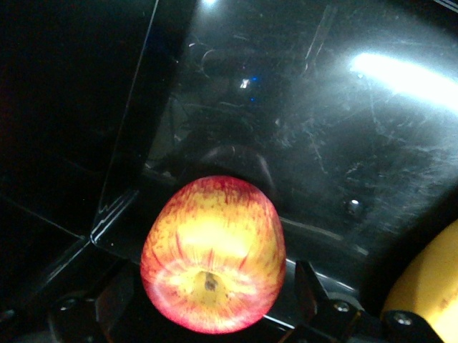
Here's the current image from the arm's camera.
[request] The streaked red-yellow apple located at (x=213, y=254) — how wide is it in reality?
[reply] 6.5 centimeters
